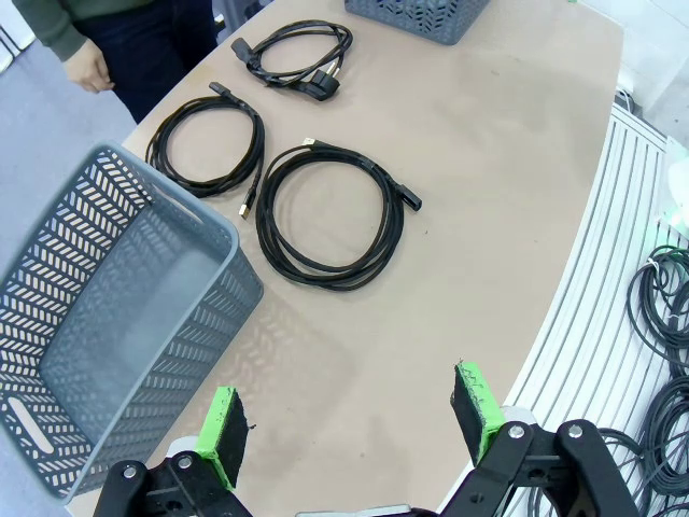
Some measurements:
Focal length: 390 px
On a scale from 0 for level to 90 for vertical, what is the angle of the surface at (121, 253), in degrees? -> 2
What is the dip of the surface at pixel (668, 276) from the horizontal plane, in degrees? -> 13
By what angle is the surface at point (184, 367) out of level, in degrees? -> 90
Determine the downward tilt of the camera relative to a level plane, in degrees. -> 71
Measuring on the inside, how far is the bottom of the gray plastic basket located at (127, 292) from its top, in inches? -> 5
